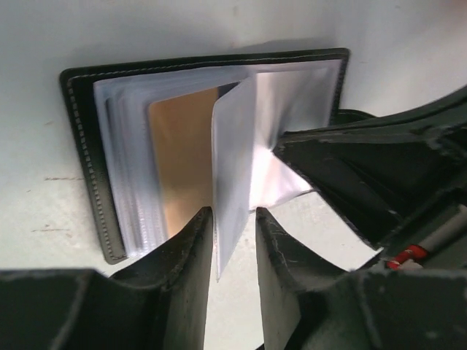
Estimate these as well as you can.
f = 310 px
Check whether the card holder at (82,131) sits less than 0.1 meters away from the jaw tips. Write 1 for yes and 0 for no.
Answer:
1
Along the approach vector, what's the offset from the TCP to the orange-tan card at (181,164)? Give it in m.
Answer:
0.017 meters.
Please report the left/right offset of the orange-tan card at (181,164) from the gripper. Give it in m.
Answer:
Left 0.024 meters.
